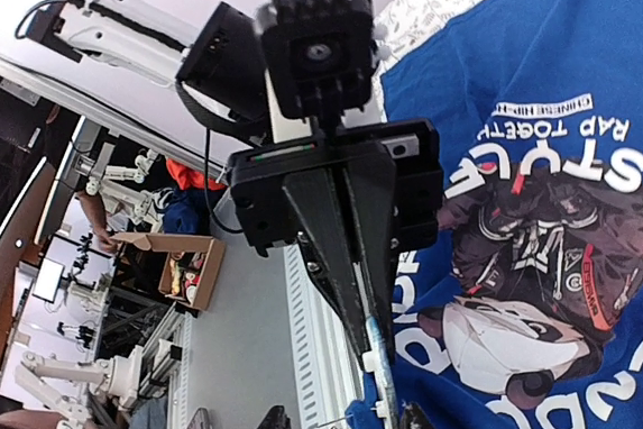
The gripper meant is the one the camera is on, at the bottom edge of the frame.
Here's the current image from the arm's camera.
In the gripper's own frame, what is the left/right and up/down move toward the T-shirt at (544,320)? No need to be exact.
Right by 11 cm, then down by 4 cm
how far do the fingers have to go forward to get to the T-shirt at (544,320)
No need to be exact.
8 cm
